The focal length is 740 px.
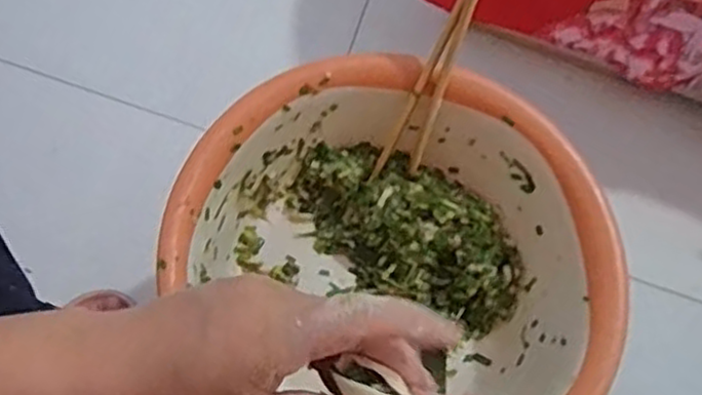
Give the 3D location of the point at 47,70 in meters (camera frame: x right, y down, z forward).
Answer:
(-0.384, -0.162, 0.904)

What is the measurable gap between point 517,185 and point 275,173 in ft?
0.572

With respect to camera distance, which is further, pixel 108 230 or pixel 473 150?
pixel 108 230

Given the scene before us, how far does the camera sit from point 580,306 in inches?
19.97

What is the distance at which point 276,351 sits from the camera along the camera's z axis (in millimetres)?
270

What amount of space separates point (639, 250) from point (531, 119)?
1.693 ft

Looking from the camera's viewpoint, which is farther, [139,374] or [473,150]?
[473,150]

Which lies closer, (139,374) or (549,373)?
(139,374)

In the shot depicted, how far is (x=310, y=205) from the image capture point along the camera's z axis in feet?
1.917

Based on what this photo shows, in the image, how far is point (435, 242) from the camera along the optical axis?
55.4 cm

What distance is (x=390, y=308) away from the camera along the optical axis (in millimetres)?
276

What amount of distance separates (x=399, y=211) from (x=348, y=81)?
100 mm

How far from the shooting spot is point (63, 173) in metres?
0.844

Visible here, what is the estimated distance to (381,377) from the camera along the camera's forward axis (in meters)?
0.306

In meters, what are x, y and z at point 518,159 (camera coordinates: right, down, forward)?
(0.114, -0.025, 0.541)

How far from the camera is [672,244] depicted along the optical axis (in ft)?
3.200

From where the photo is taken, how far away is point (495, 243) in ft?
1.841

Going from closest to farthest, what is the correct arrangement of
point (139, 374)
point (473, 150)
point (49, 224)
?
point (139, 374), point (473, 150), point (49, 224)

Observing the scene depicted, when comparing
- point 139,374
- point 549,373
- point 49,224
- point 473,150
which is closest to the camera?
point 139,374

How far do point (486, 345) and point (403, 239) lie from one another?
0.107m

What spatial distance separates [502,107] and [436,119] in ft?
0.167

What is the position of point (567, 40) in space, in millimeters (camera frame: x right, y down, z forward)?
(252, -185, 942)

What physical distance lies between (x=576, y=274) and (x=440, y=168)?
0.130m
